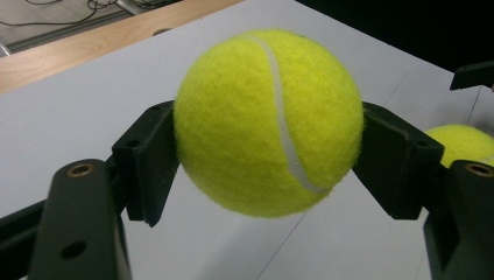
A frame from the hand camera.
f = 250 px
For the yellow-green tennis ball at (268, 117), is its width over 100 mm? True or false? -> False.
